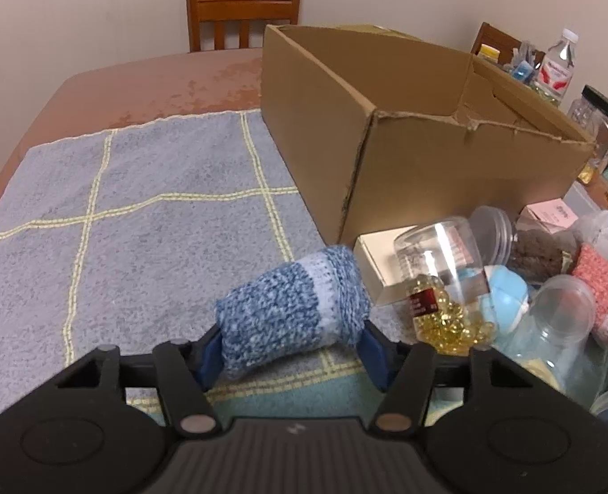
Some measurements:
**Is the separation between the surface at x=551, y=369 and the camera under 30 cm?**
yes

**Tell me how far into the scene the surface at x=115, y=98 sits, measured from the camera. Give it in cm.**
38.3

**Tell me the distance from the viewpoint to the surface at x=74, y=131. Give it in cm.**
31.8

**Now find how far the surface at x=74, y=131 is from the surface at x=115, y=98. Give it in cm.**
9.5

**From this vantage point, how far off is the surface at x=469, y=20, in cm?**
114.4

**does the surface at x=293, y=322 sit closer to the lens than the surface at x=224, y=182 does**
yes

